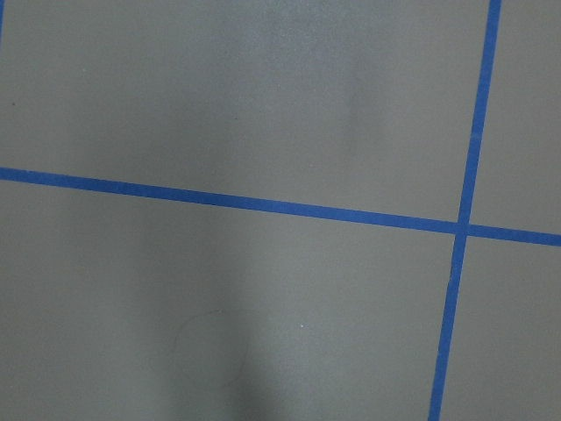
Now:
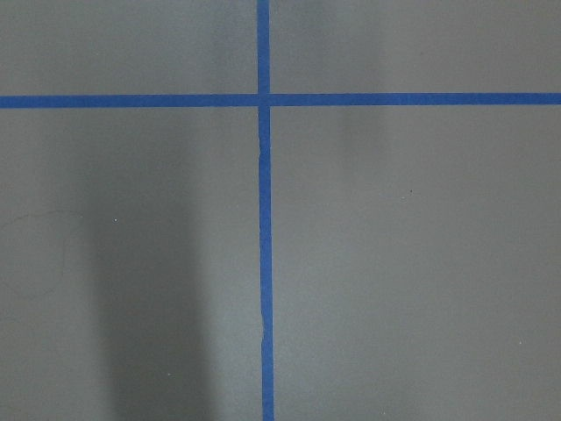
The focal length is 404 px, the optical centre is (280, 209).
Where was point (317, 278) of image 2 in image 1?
[485, 406]
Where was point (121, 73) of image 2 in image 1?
[330, 186]
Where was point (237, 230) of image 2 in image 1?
[416, 350]
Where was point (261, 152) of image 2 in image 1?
[451, 278]
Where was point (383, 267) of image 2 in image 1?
[549, 404]
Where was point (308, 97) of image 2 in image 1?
[505, 232]
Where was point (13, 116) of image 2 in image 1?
[221, 214]
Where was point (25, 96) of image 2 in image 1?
[236, 197]
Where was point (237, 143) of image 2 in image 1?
[430, 267]
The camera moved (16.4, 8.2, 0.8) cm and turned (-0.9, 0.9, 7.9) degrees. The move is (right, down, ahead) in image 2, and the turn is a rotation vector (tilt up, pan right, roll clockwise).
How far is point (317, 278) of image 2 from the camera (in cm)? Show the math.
Same point in image 1: (485, 406)
Lens distortion: small
Corrected for the turn = (485, 406) rotated by (0.9, -0.9, -7.9) degrees = (500, 368)
Shift in x = 500 - 317 = 183 px
Pixels from centre = 500 - 280 = 220 px
Depth = (focal length * move right - pixels from centre * move ahead) / shift = (404 * 16.4 - 220 * 0.8) / 183 = (6625.6 - 176) / 183 = 6449.6 / 183 = 35.2 cm
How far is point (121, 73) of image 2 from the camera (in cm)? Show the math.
Same point in image 1: (330, 186)
Lens distortion: small
Corrected for the turn = (330, 186) rotated by (0.9, -0.9, -7.9) degrees = (320, 173)
Shift in x = 320 - 121 = 199 px
Pixels from centre = 320 - 280 = 40 px
Depth = (focal length * move right - pixels from centre * move ahead) / shift = (404 * 16.4 - 40 * 0.8) / 199 = (6625.6 - 32) / 199 = 6593.6 / 199 = 33.1 cm
